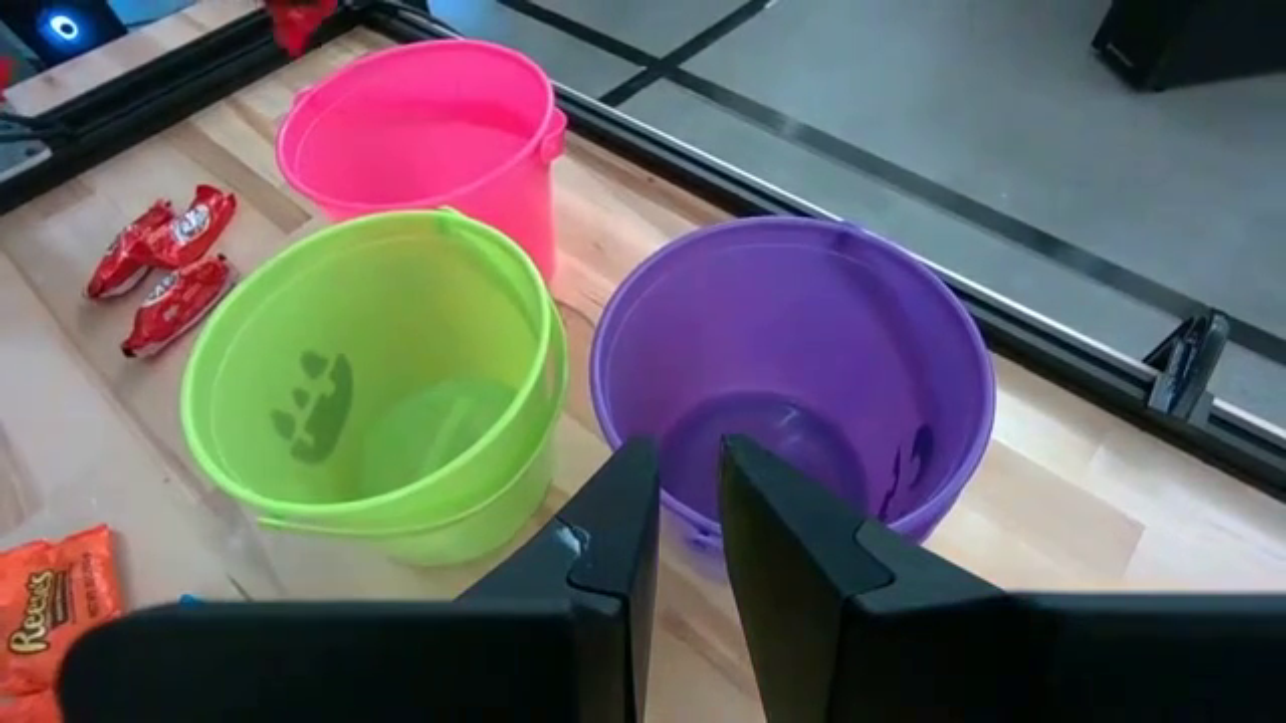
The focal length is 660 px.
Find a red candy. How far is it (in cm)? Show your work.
Pixel: (193, 288)
Edges: (126, 354), (222, 258)
Size in the image = √((222 − 126)² + (354 − 258)²) = 136 px
Real size ≈ 8.2 cm
Depth = focal length × real size / size in the image = 660 × 8.2 / 136 = 39.8 cm
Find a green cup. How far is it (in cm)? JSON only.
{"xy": [376, 374], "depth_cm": 35.5}
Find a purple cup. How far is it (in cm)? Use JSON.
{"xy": [784, 334], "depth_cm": 33.0}
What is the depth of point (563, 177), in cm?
48.4
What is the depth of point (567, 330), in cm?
40.2
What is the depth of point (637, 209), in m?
0.46
